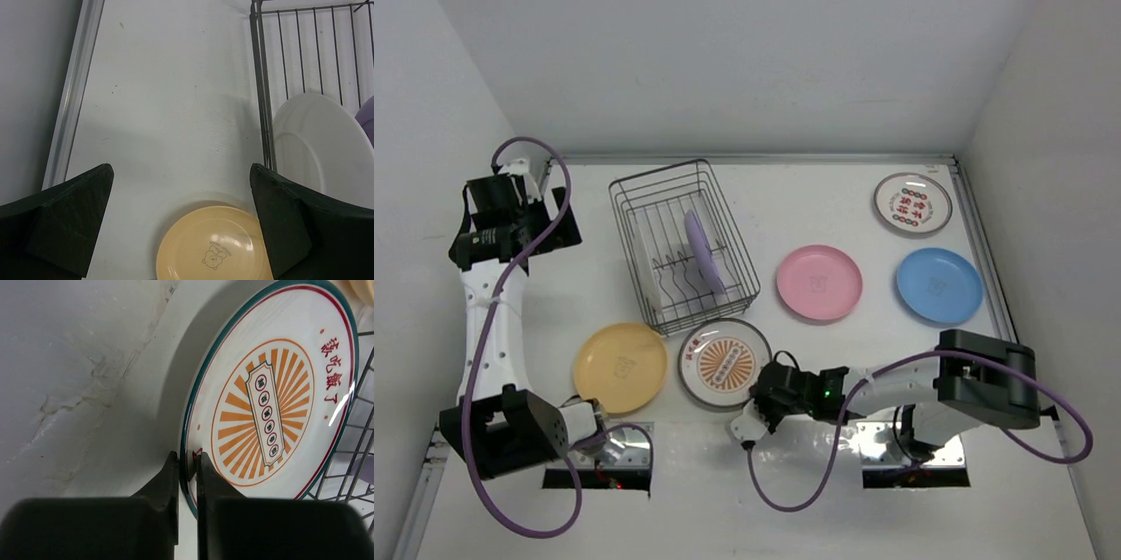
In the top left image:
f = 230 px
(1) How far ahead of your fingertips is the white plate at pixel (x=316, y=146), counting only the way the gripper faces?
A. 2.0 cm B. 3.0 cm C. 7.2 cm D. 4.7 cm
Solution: C.
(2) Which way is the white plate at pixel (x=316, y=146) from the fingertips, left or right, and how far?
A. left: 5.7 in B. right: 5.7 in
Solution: B.
